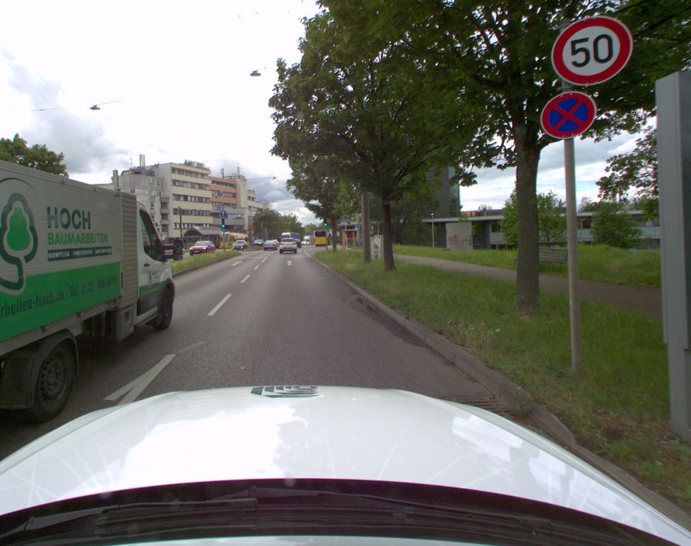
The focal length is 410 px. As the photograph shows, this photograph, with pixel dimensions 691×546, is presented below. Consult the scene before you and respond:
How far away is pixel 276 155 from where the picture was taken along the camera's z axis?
14.8 metres

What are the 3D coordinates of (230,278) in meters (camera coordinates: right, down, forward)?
(-4.42, 0.23, 14.94)

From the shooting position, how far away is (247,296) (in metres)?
10.3

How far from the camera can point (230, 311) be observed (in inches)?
324

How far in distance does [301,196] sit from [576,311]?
78.6 feet

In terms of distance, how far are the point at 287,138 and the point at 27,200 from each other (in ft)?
29.7

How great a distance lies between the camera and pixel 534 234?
6.58m

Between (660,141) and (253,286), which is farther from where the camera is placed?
(253,286)

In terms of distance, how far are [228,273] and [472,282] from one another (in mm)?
10355

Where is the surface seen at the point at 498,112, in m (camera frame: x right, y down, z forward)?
(2.36, -2.53, 6.69)

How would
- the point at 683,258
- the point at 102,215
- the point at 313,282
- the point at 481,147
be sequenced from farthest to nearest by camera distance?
the point at 313,282 > the point at 481,147 > the point at 102,215 > the point at 683,258

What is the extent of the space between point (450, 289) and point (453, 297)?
142 cm

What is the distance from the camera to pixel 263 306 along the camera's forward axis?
880 cm

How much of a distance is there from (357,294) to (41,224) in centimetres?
849

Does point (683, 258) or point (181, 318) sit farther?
point (181, 318)

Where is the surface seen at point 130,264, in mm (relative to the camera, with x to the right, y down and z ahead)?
(-2810, -90, 4919)

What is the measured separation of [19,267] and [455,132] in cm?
631

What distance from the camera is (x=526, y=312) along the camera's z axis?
6876 mm

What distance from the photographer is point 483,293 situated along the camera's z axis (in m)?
8.76

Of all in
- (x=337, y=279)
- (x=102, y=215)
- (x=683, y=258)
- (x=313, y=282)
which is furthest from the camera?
(x=337, y=279)

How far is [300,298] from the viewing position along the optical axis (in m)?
10.1

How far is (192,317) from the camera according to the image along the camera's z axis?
7.57 meters

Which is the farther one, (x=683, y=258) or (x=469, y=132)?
(x=469, y=132)
